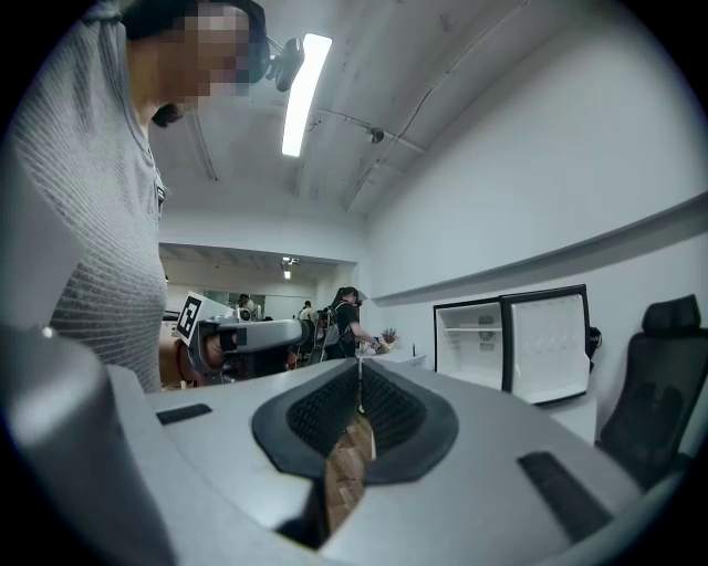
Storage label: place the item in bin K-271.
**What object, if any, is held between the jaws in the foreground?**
No object is visibly held between the jaws.

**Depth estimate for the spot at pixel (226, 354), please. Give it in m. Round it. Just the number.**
0.2

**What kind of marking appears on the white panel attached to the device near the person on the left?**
The white panel bears a black-and-white square marker pattern.

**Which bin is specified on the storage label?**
The storage label specifies bin K-271.

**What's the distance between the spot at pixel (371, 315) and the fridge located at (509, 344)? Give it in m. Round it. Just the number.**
2.3

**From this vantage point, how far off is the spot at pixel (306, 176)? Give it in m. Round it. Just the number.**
2.2

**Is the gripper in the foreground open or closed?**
The gripper appears to be closed or nearly closed, with its jaws meeting at the far tips.

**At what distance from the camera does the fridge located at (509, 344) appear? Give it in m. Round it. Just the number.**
0.5

